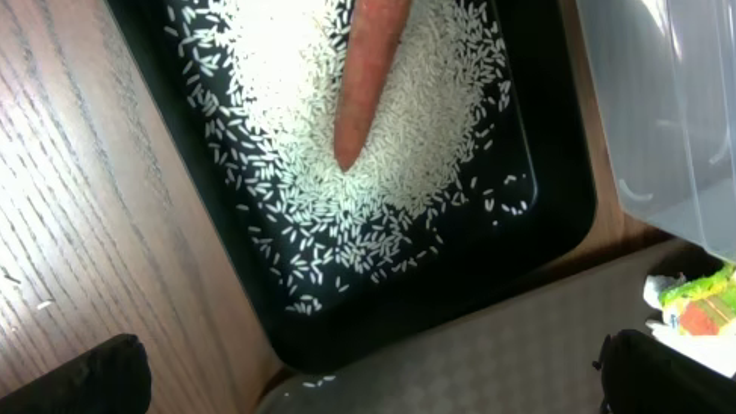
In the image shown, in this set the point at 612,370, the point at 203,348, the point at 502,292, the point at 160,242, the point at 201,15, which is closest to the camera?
the point at 612,370

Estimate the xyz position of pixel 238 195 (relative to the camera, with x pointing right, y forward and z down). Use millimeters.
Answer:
(-65, 248, -6)

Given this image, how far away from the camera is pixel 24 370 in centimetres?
24.6

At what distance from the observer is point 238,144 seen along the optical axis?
241mm

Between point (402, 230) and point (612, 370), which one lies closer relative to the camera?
point (612, 370)

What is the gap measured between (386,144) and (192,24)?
111 millimetres

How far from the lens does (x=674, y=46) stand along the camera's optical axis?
227 mm

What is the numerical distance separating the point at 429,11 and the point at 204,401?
0.804 feet

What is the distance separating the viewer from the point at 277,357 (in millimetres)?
265

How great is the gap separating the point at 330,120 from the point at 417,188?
6.3cm

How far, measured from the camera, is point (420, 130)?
266 mm

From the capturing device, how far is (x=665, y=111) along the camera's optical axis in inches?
9.90

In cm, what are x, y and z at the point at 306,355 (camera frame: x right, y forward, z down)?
(-3.4, 27.6, 8.2)

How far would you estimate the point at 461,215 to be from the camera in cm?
28.9

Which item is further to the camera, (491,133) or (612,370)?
(491,133)

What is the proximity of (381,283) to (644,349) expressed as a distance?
0.679ft

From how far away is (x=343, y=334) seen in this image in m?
0.281

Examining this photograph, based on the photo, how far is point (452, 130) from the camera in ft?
0.892

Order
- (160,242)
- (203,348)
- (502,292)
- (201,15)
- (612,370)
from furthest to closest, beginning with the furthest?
(502,292)
(203,348)
(160,242)
(201,15)
(612,370)

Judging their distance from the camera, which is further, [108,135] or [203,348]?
[203,348]

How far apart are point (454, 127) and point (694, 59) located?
117mm

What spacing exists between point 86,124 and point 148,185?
1.50 inches

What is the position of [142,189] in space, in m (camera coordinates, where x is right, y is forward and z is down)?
(-0.109, 0.238, -0.009)
